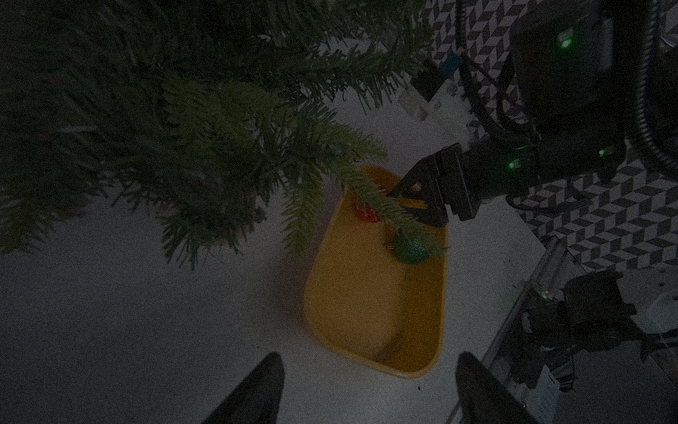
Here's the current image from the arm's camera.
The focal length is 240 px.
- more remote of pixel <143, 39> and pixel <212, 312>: Pixel <212, 312>.
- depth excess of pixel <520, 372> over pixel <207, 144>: 11 inches.
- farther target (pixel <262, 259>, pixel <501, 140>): Pixel <262, 259>.
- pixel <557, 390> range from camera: 15 inches.
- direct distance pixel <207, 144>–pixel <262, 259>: 8 inches.
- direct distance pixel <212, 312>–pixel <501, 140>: 13 inches.
